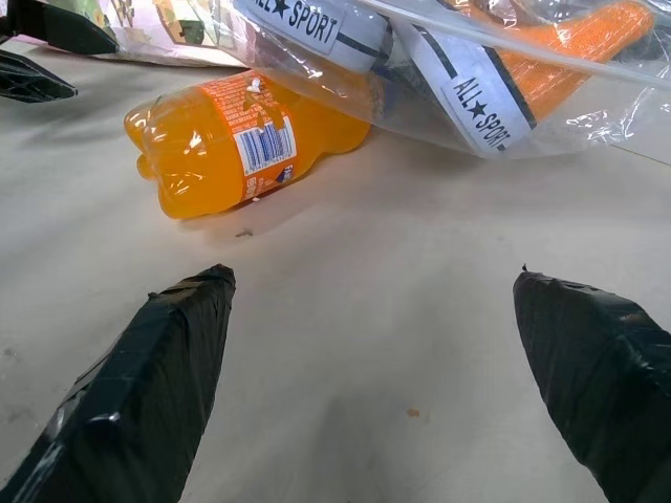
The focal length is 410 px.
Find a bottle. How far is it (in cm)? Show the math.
Pixel: (220, 141)
Opposite edges: (224, 78), (271, 188)
Apparent size = √((271 − 224)² + (188 − 78)²) = 120 px
Real size ≈ 5.5 cm
Depth = focal length × real size / apparent size = 410 × 5.5 / 120 = 18.8 cm
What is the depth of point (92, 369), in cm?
6.3
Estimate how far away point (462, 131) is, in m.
0.173
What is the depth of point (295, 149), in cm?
20.0
